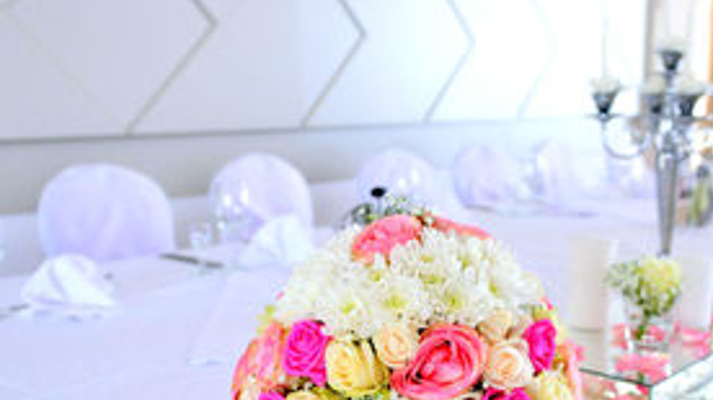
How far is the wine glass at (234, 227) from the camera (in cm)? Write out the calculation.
Edge pixels: (223, 191), (235, 258)
Real span ≈ 17.3 cm
Span in pixels = √((235 − 223)² + (258 − 191)²) = 68 px
Focal length ≈ 880 px
Depth = focal length × real span / span in pixels = 880 × 17.3 / 68 = 223.9 cm
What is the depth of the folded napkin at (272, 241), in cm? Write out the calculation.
Edge pixels: (239, 251), (315, 248)
Real span ≈ 18.2 cm
Span in pixels = √((315 − 239)² + (251 − 248)²) = 76 px
Depth = focal length × real span / span in pixels = 880 × 18.2 / 76 = 210.7 cm
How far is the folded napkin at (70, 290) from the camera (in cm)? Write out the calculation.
Edge pixels: (19, 294), (116, 294)
Real span ≈ 18.8 cm
Span in pixels = 116 − 19 = 97 px
Depth = focal length × real span / span in pixels = 880 × 18.8 / 97 = 170.6 cm
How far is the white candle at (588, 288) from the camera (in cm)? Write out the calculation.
Edge pixels: (593, 234), (585, 331)
Real span ≈ 16.0 cm
Span in pixels = √((593 − 585)² + (331 − 234)²) = 97 px
Depth = focal length × real span / span in pixels = 880 × 16.0 / 97 = 145.2 cm
